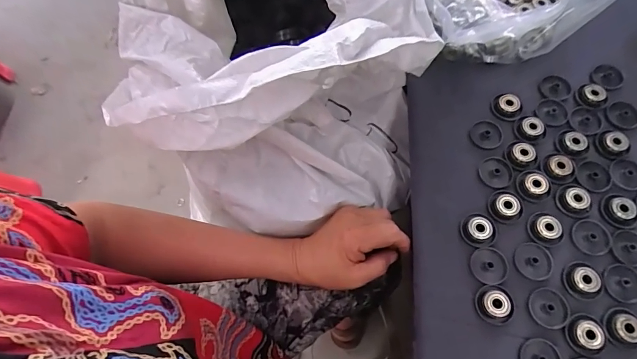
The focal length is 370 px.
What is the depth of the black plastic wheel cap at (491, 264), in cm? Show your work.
Opposite edges: (469, 266), (508, 266)
True size ≈ 3.6 cm
Size in the image = 508 - 469 = 39 px
Depth = focal length * true size / size in the image = 370 * 3.6 / 39 = 34.2 cm
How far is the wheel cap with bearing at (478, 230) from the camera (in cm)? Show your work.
Opposite edges: (460, 230), (495, 230)
True size ≈ 3.4 cm
Size in the image = 495 - 460 = 35 px
Depth = focal length * true size / size in the image = 370 * 3.4 / 35 = 35.9 cm
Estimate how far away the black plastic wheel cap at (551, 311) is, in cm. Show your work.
Opposite edges: (548, 288), (548, 328)
True size ≈ 3.6 cm
Size in the image = 328 - 288 = 40 px
Depth = focal length * true size / size in the image = 370 * 3.6 / 40 = 33.3 cm
